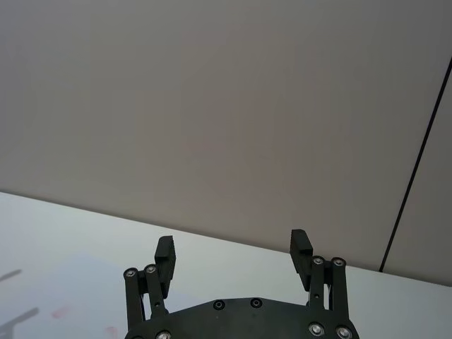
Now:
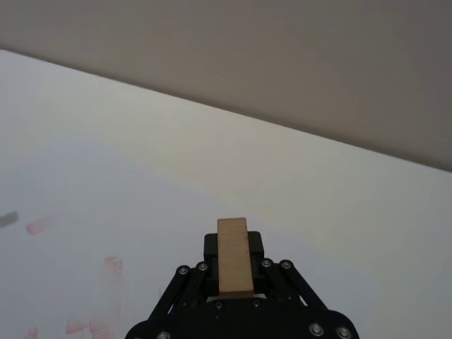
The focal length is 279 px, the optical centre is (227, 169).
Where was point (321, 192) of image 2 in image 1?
[226, 273]
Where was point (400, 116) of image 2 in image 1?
[268, 222]
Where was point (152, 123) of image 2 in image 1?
[117, 239]
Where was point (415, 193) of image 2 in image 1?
[283, 267]
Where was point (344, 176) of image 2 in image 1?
[241, 262]
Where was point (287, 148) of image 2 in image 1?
[206, 248]
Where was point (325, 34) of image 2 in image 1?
[219, 181]
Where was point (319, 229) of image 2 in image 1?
[224, 296]
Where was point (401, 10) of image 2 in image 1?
[252, 171]
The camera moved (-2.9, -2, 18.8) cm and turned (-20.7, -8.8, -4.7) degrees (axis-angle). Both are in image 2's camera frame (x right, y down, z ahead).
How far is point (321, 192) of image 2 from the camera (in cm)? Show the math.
In image 1: (226, 273)
Lens distortion: small
With the camera's turn undone = (226, 273) rotated by (20.7, 8.8, 4.7) degrees = (264, 169)
Parallax in x = 264 - 321 = -57 px
Pixels from centre = 264 - 227 = 37 px
Depth = (focal length * move right - pixels from centre * move ahead) / parallax = (279 * (-2.9) - 37 * 18.8) / (-57) = (-809.1 - 695.6) / (-57) = -1504.7 / (-57) = 26.4 cm
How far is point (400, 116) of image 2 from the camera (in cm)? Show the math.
In image 1: (268, 222)
Lens distortion: small
With the camera's turn undone = (268, 222) rotated by (20.7, 8.8, 4.7) degrees = (313, 125)
Parallax in x = 313 - 400 = -87 px
Pixels from centre = 313 - 227 = 86 px
Depth = (focal length * move right - pixels from centre * move ahead) / parallax = (279 * (-2.9) - 86 * 18.8) / (-87) = (-809.1 - 1616.8) / (-87) = -2425.9 / (-87) = 27.9 cm
